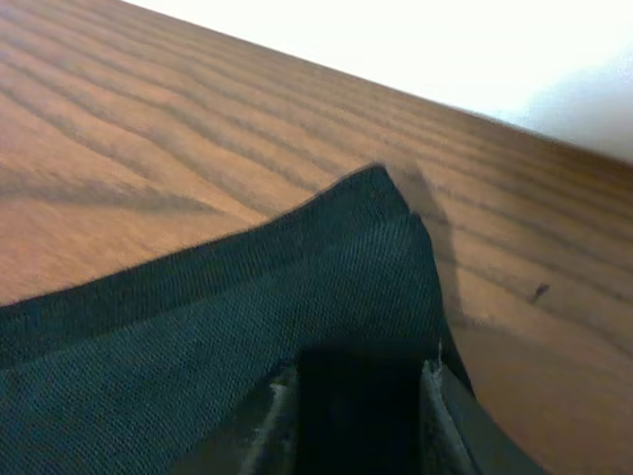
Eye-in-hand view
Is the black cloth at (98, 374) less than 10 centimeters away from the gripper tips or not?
Yes.
